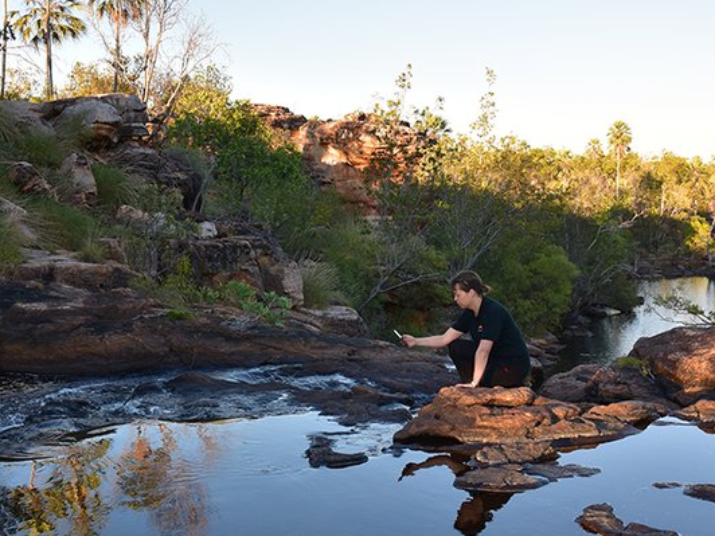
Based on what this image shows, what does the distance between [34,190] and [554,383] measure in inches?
419

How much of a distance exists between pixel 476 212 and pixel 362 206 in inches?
423

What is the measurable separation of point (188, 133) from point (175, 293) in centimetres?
1126

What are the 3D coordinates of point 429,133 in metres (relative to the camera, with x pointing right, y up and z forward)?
(2.04, 3.82, 24.92)

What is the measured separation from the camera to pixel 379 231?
26083 mm

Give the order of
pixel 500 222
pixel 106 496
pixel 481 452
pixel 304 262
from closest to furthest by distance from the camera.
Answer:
pixel 106 496
pixel 481 452
pixel 304 262
pixel 500 222

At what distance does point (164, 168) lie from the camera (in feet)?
72.3

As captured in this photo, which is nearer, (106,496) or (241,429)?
(106,496)

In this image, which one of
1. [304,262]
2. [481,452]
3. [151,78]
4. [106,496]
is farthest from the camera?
[151,78]

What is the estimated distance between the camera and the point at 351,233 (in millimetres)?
25482

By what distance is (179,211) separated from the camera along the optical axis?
1977cm

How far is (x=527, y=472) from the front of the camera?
24.2ft

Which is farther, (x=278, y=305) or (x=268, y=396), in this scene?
(x=278, y=305)

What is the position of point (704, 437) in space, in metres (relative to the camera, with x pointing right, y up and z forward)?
(3.64, -1.78, 9.11)

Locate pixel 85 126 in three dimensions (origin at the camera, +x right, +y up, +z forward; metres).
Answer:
(-6.54, 3.38, 20.81)

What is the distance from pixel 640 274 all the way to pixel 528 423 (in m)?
51.2

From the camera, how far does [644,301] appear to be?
4010 cm

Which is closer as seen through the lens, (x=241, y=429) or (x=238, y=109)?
(x=241, y=429)

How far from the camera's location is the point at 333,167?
4120 centimetres

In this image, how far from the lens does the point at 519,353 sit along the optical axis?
919cm

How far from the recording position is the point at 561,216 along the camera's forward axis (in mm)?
32973

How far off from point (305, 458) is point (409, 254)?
16977 millimetres

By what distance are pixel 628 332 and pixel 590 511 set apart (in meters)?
27.1
